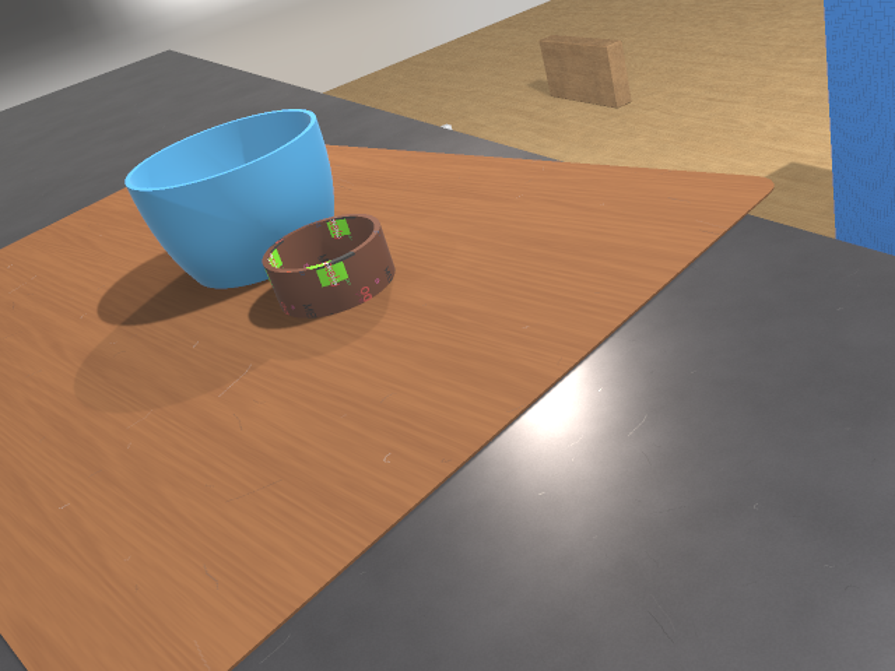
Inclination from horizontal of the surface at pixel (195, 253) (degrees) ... 77
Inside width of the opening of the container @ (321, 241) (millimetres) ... 66
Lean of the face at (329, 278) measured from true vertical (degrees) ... 0
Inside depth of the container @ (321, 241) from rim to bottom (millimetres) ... 27
